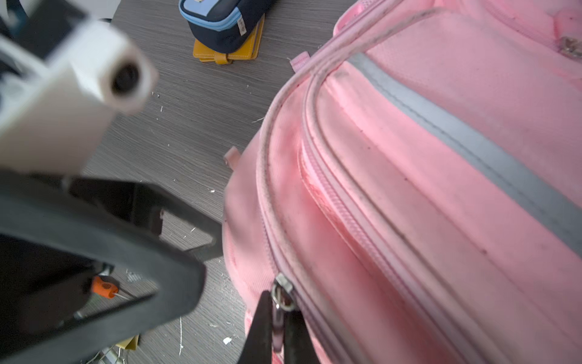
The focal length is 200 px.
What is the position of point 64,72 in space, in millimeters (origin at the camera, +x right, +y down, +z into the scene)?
(-77, -37, 73)

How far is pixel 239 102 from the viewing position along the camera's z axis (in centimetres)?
30.0

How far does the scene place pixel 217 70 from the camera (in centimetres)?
32.2

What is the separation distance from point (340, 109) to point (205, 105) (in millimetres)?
274

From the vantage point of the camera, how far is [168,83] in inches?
13.81

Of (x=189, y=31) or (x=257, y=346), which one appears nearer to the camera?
(x=257, y=346)

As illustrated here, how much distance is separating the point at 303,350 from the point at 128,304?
7.2cm

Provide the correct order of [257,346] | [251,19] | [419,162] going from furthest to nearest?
[251,19] → [419,162] → [257,346]

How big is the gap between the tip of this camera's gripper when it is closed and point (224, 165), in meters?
0.224

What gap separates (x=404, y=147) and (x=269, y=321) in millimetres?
85

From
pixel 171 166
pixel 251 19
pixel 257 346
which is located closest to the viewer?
pixel 257 346

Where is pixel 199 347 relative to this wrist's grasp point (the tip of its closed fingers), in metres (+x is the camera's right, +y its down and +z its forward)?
(-0.101, 0.146, 0.165)

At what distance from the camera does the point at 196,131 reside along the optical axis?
0.316 m

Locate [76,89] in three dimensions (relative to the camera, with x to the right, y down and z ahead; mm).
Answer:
(-78, -33, 78)

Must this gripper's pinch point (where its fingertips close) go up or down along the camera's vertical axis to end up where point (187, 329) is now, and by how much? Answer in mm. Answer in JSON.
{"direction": "down", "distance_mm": 130}

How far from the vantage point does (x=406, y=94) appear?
9.7 centimetres

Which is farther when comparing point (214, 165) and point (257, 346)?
point (214, 165)

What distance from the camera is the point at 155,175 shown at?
1.071 feet

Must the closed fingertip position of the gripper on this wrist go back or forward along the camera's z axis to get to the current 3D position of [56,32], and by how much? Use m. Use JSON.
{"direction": "back", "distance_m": 0.022}

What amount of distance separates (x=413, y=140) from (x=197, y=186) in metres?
0.277

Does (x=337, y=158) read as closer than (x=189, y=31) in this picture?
Yes

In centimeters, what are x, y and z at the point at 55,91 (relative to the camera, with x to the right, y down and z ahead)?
(-8.1, -3.1, 7.3)

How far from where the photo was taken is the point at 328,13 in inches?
10.94

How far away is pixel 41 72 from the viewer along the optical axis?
7.1cm

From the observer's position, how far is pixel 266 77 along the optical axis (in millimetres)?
292
